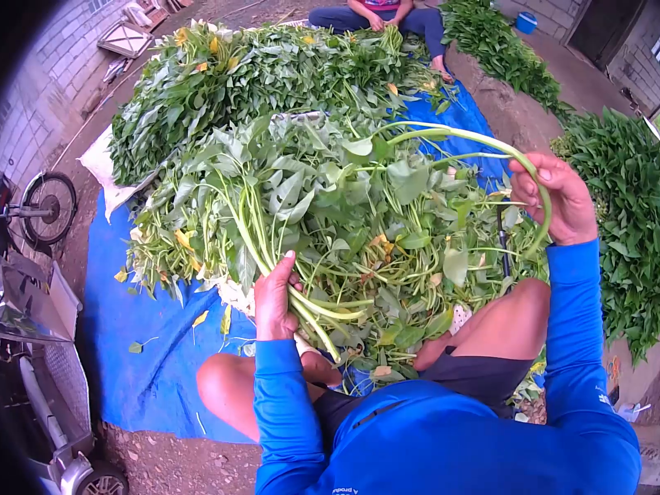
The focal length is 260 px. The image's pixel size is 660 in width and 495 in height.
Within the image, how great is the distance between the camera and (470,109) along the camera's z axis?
3.468 feet

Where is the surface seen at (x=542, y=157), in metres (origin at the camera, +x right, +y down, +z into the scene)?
(0.242, -0.109, 0.204)

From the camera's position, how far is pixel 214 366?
0.36m

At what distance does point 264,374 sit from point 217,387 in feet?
0.29

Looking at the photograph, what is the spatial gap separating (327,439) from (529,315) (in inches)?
17.47

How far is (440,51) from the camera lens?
109.6 centimetres

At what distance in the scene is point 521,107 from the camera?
29.21 inches

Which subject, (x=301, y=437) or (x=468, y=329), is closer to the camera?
(x=301, y=437)

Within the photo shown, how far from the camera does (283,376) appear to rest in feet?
1.15

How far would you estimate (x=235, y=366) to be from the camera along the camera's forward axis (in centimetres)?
38.2

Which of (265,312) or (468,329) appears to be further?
(468,329)

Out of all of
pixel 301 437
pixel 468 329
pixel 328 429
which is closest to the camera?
pixel 301 437

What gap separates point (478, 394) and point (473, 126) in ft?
3.91

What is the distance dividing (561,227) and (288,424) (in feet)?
1.56

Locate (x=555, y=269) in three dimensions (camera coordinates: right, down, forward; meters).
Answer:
(0.323, 0.030, 0.259)

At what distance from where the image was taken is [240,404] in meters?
0.33

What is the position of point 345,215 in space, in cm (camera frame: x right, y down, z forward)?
(4.2, -8.5, 68.2)

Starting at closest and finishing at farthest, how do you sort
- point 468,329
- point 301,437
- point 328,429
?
point 301,437 → point 328,429 → point 468,329

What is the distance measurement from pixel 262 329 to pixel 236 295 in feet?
1.69

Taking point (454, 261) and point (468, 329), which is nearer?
point (454, 261)

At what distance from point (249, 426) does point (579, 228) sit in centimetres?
56.7

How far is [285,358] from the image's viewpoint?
0.36 metres

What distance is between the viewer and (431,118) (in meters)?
1.05
